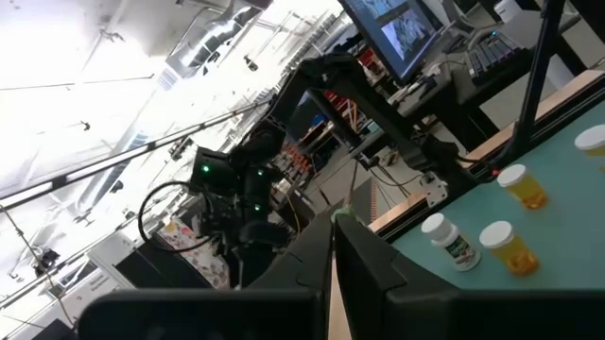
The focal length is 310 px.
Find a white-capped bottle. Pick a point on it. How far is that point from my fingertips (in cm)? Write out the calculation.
Where the fingertips would meet: at (333, 226), depth ≈ 11.0 cm
White-capped bottle: at (440, 229), depth ≈ 48.6 cm
Ahead = object depth - fingertip depth = 48.6 - 11.0 = 37.6 cm
Right of the fingertips ≈ 20.5 cm
Down from the fingertips ≈ 7.2 cm
Distance = sqrt(ahead^2 + right^2 + down^2) = sqrt(37.6^2 + 20.5^2 + 7.2^2) = 43.4 cm
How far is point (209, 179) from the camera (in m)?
0.466
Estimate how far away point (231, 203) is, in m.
0.475
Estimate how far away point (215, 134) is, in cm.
454.6
